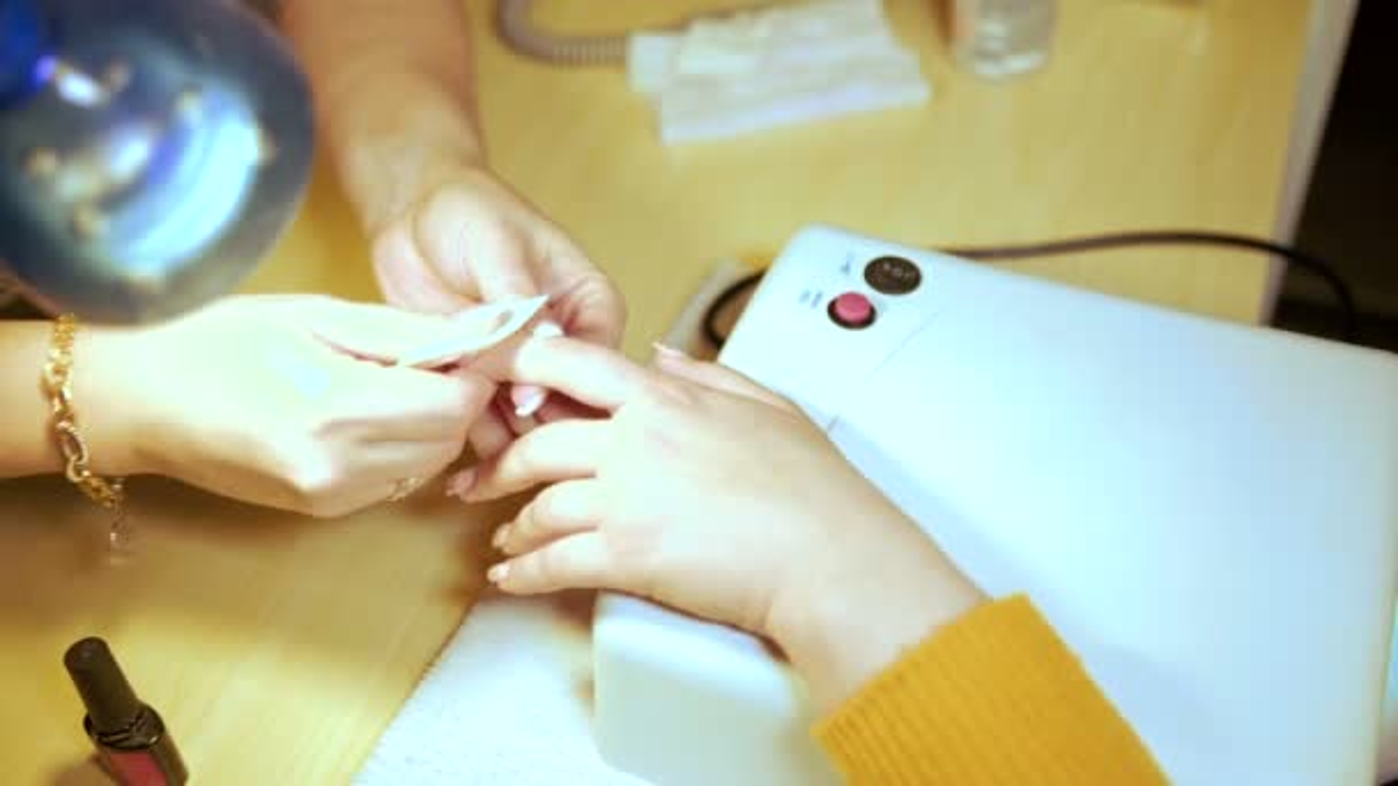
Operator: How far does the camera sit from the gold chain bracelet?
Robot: 764 millimeters
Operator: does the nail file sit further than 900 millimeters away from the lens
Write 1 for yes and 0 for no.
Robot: 0
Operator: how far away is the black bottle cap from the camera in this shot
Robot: 687 millimeters
